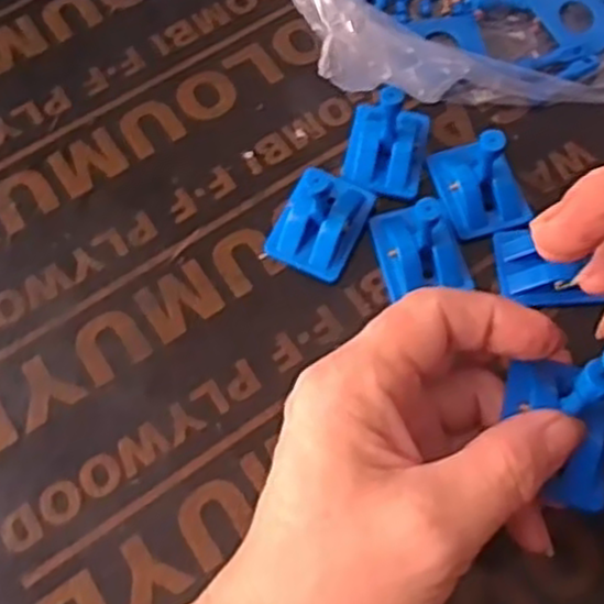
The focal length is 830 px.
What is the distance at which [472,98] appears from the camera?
1.245 feet

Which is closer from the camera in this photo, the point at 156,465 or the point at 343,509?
the point at 343,509

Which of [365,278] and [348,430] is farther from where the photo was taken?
[365,278]

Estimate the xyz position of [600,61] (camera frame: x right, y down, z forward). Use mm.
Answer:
(141, -114, 380)

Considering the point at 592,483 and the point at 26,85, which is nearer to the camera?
the point at 592,483

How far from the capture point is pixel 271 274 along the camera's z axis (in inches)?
13.86

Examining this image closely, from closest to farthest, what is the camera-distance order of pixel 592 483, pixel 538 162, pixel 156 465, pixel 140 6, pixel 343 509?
pixel 343 509 → pixel 592 483 → pixel 156 465 → pixel 538 162 → pixel 140 6

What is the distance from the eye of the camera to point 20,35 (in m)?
0.40

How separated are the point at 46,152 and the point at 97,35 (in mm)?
68

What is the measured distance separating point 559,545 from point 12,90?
12.07 inches

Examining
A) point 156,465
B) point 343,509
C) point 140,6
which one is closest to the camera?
point 343,509

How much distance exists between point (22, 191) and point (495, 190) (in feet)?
0.68

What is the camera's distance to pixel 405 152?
35.7 centimetres

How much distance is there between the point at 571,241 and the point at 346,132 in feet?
0.55

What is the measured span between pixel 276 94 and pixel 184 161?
0.06 m

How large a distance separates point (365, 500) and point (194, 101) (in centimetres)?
22.5

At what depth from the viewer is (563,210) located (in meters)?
0.22

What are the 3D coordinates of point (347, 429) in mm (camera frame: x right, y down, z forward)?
(12, 34, 233)

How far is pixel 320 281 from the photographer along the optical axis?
0.35 metres

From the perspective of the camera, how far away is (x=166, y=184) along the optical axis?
0.37 m

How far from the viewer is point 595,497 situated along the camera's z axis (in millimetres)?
257

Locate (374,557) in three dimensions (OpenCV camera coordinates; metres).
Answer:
(0.019, 0.065, 0.224)

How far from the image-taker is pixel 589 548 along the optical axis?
1.012ft
